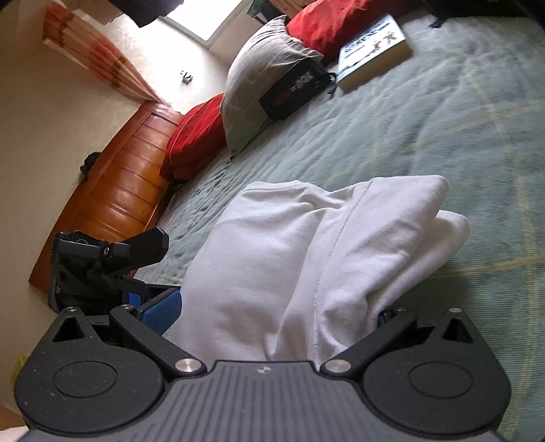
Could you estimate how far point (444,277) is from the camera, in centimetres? The depth is 15.2 cm.
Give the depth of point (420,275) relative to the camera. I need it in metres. Looks like 0.109 m.
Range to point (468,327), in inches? About 2.4 in from the camera.
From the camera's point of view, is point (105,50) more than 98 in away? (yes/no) no
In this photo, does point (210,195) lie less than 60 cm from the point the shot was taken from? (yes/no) no
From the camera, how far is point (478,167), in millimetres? Approximately 155 mm.
